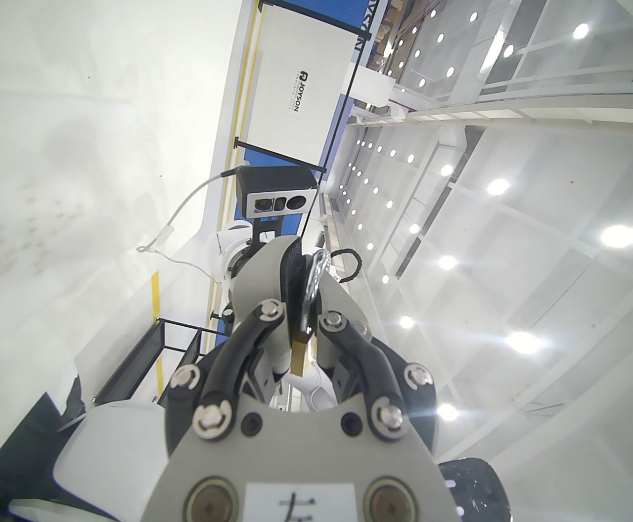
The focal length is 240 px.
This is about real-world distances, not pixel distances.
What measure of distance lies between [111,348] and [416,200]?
35.131 ft

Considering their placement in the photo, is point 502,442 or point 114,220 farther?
point 502,442

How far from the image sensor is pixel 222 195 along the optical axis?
3108mm

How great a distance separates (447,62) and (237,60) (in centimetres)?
1041.0

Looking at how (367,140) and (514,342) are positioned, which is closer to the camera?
(514,342)

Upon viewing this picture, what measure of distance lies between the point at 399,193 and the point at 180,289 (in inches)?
400.67

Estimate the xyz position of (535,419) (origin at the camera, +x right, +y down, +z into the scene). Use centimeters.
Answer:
(566.9, 395.9, 533.8)

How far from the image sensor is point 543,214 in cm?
594.2

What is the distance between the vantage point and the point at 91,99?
212mm

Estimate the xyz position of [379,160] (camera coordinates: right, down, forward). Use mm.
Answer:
(3645, -5111, 11929)

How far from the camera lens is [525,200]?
641.6 cm

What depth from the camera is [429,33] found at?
9338 millimetres

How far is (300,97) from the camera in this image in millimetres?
2649

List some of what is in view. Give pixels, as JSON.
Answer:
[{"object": "brass padlock", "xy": [299, 354]}]

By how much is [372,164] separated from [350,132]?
190.9cm

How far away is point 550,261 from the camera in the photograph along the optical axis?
5.696 metres

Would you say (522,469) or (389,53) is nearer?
(522,469)

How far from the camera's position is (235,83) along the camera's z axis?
7.638ft
